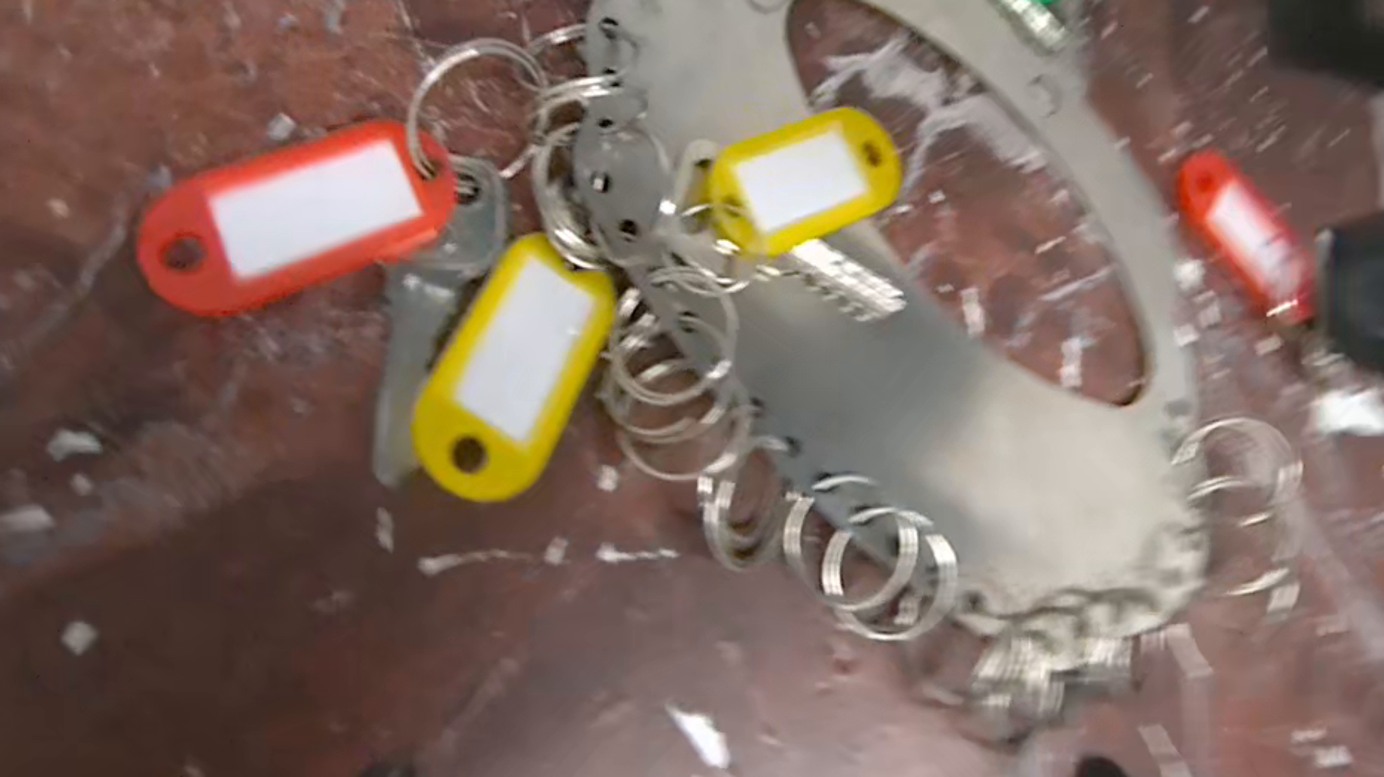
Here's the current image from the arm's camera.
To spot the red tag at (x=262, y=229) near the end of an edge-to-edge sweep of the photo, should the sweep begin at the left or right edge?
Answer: Right
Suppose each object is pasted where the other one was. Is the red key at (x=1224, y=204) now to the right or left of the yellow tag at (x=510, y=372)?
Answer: Left
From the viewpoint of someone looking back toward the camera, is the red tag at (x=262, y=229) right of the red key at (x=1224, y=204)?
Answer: Yes
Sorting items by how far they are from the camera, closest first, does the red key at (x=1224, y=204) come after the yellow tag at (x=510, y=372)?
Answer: Yes
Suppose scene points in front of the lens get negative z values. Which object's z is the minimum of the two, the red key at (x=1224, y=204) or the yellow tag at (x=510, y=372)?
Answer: The red key
